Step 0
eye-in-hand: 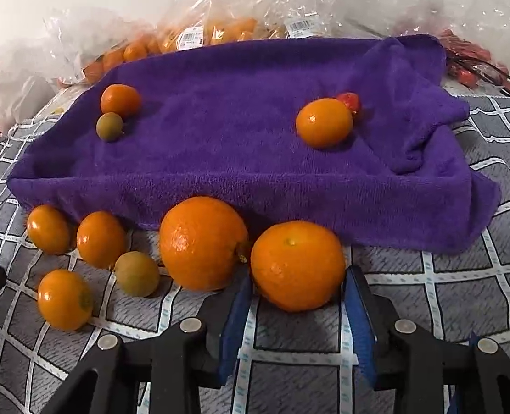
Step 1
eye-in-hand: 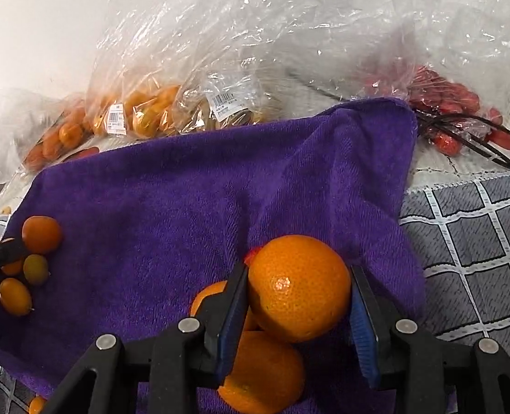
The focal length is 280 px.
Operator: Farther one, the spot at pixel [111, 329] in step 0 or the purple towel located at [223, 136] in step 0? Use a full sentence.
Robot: Between the spot at pixel [111, 329] in step 0 and the purple towel located at [223, 136] in step 0, the one lying at greater depth is the purple towel located at [223, 136] in step 0.
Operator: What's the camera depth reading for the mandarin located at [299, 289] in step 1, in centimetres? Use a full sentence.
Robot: The estimated depth of the mandarin located at [299, 289] in step 1 from the camera is 9.5 cm.
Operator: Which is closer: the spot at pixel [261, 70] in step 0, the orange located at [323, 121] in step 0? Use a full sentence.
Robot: Checking the spot at pixel [261, 70] in step 0 against the orange located at [323, 121] in step 0, the one with less depth is the orange located at [323, 121] in step 0.
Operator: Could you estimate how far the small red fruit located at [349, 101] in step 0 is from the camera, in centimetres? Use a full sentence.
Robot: The depth of the small red fruit located at [349, 101] in step 0 is 17.9 cm.
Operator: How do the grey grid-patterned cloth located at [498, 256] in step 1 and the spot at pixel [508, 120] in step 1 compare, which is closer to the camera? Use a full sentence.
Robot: Of the grey grid-patterned cloth located at [498, 256] in step 1 and the spot at pixel [508, 120] in step 1, the shallower in depth is the grey grid-patterned cloth located at [498, 256] in step 1.
